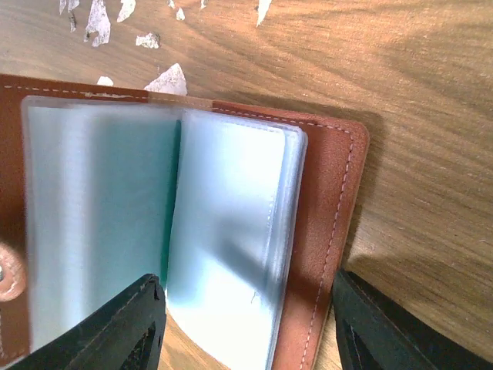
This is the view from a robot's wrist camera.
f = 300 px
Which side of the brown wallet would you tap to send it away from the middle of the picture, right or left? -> Left.
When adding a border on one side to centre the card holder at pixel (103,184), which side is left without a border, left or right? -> Right.
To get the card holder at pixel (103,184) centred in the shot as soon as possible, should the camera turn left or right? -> Left.
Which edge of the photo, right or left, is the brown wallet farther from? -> Left.
